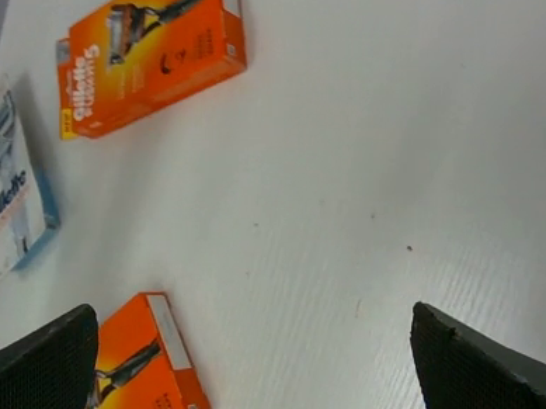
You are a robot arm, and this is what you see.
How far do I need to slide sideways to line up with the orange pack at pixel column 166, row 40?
left: 6.5 cm

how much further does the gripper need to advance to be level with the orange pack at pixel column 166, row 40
about 29.9 cm

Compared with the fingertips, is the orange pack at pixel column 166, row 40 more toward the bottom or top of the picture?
top

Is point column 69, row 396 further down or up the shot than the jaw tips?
down

